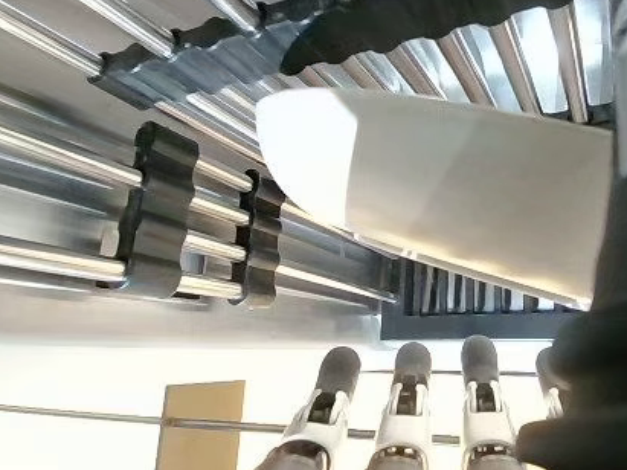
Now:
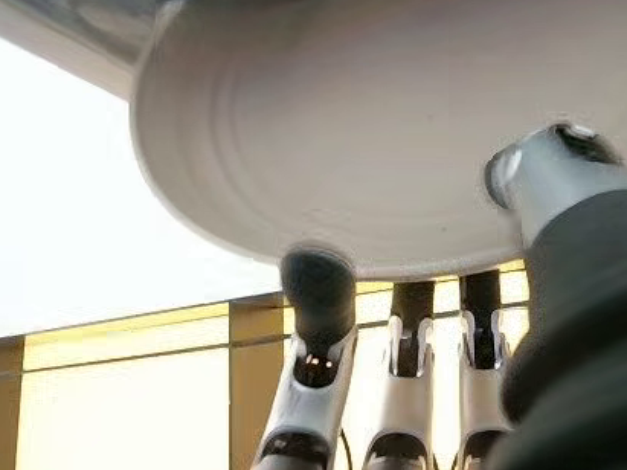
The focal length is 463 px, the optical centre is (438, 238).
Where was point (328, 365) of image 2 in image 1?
on the gripper
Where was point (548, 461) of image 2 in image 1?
on the gripper
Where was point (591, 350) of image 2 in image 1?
on the gripper
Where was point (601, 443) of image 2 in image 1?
on the gripper
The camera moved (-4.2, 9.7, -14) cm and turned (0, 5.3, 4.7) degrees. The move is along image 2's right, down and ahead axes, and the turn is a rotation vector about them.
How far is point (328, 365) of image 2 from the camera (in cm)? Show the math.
Same point in image 1: it moves with the camera, so can't triangulate
Depth by eye ≈ 10.6 cm
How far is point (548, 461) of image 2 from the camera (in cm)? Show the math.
Same point in image 1: it moves with the camera, so can't triangulate
Depth by eye ≈ 5.0 cm
